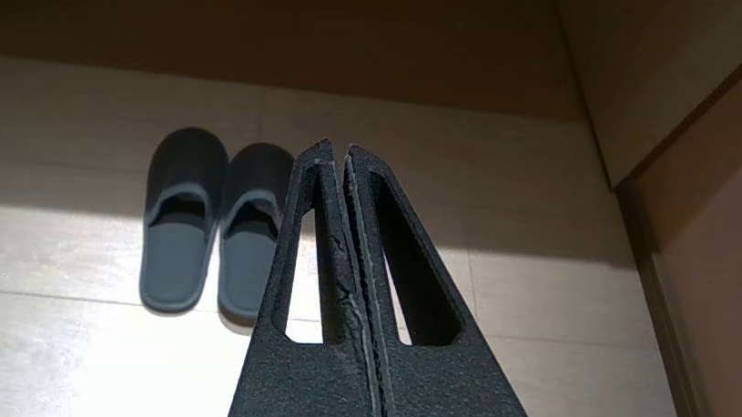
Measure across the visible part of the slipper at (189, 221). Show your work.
True span ≈ 9.3 cm
Edges: (145, 213), (215, 226)
Span in the image = √((215 - 145)² + (226 - 213)²) = 71 px
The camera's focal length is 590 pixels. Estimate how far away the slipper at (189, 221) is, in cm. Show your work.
Depth = focal length · true span / span in the image = 590 · 9.3 / 71 = 77.3 cm
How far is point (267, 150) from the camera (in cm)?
83.8
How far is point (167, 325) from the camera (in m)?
0.717
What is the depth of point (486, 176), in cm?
89.7
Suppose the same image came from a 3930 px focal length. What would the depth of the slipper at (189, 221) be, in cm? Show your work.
Depth = focal length · true span / span in the image = 3930 · 9.3 / 71 = 514.8 cm
